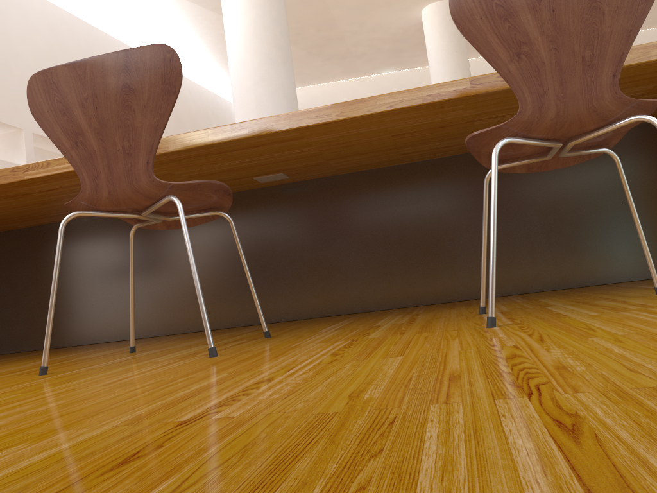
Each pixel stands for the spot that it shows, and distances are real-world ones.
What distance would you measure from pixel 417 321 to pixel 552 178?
997mm

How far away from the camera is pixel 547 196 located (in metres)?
2.11

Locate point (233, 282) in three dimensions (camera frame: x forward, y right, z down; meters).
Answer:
(2.36, -0.39, 0.15)

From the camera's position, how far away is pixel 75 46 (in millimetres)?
4666

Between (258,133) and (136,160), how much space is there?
415 mm

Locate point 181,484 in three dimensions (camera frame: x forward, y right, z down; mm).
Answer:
(356, -92, 149)

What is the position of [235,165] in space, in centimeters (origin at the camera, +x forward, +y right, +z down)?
(191, -31, -27)

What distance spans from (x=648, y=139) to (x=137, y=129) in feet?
5.78

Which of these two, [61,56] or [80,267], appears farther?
[61,56]

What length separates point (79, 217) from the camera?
250 cm

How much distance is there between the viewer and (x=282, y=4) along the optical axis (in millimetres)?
3762

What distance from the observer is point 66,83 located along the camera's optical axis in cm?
128

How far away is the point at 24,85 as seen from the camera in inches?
158

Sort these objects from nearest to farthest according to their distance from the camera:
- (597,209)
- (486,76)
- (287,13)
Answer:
(486,76) < (597,209) < (287,13)

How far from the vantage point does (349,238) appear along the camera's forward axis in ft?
7.42

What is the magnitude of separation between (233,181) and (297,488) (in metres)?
1.92

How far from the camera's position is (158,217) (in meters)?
1.42

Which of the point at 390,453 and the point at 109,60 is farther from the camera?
the point at 109,60

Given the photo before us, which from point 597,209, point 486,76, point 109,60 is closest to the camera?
point 109,60

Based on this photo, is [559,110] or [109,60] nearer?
[559,110]

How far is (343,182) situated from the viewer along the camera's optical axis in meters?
2.28

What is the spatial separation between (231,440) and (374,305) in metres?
1.80

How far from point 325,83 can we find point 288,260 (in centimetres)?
625
